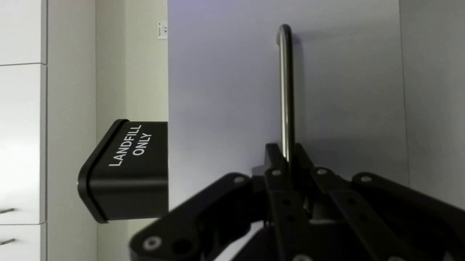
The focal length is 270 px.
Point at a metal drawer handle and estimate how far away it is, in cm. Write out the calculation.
Position in the image: (286, 90)
Endpoints: (283, 24), (289, 163)
Apparent size = sqrt((289 - 283)**2 + (163 - 24)**2) = 139 px
True size ~ 8.3 cm
Depth = focal length * true size / apparent size = 270 * 8.3 / 139 = 16.1 cm
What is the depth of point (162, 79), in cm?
102.7
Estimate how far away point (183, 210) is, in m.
0.10
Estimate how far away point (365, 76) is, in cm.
16.3
